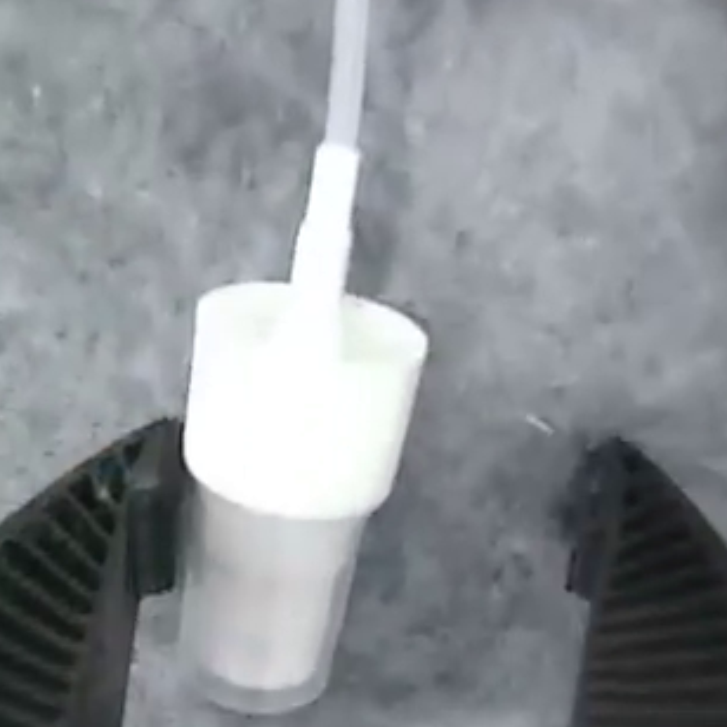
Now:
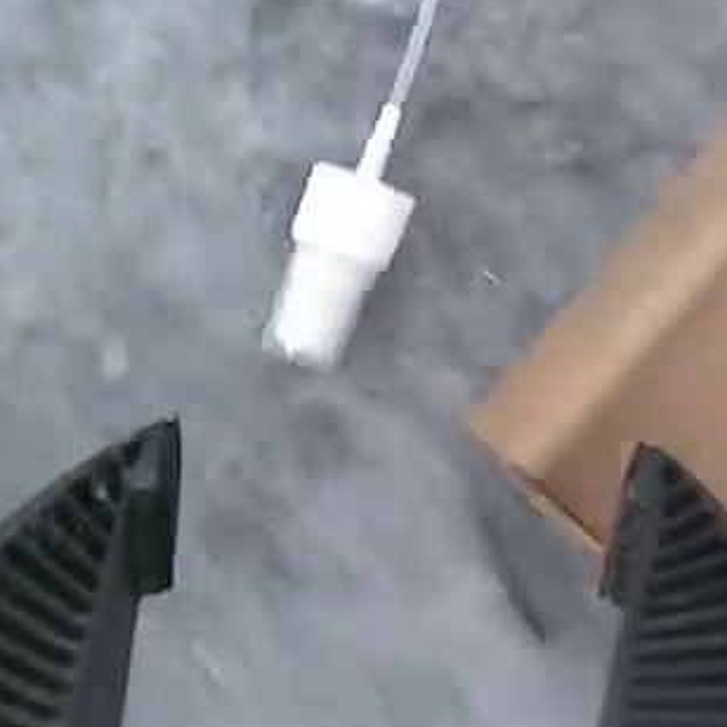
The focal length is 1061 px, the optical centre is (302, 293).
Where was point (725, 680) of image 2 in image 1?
on the gripper
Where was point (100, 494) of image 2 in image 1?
on the gripper
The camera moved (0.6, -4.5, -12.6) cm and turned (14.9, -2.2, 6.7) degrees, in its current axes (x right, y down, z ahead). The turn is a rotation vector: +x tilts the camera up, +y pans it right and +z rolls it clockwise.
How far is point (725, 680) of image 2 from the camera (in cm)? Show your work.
Match in image 1: it moves with the camera, so can't triangulate
Estimated depth: about 9.1 cm
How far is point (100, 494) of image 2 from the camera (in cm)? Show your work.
Match in image 1: it moves with the camera, so can't triangulate
Estimated depth: about 11.9 cm
